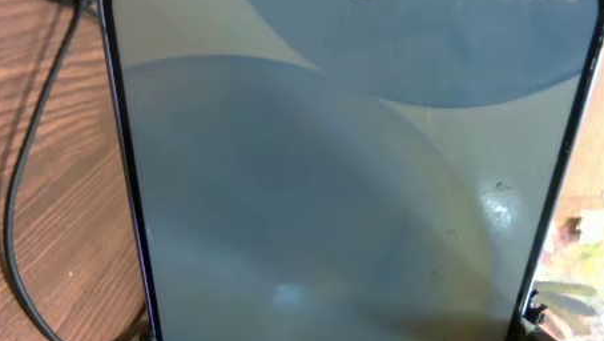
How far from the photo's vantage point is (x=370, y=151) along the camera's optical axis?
75mm

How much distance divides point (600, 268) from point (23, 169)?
112.5cm

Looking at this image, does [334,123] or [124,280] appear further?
[124,280]

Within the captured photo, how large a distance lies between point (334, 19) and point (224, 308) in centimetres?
5.9

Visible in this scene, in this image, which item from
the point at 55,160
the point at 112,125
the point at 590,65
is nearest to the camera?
the point at 590,65

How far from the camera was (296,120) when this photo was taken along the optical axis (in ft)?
0.242

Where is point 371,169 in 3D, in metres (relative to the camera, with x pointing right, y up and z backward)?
(0.012, 0.000, -0.076)

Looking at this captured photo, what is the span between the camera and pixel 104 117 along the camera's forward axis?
347 mm

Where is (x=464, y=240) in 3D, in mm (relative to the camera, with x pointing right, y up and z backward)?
(31, -13, -79)

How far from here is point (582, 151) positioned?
33.58 inches

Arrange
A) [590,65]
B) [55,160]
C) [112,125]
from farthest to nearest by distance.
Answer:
[112,125]
[55,160]
[590,65]

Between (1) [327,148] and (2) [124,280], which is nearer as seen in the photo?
(1) [327,148]

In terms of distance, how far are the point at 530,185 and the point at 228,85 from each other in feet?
0.179

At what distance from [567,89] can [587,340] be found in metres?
1.261

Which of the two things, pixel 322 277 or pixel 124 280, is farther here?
pixel 124 280

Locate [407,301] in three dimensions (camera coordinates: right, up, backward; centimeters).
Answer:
(2.1, -2.7, -8.6)

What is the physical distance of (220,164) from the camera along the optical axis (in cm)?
7.7

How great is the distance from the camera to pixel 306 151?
7.6cm

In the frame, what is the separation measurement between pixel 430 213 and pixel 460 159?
1.1 cm

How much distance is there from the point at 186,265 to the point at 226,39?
4.3 cm

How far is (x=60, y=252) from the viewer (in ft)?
0.968

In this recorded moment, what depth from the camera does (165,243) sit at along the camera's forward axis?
0.271ft

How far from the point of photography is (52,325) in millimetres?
287
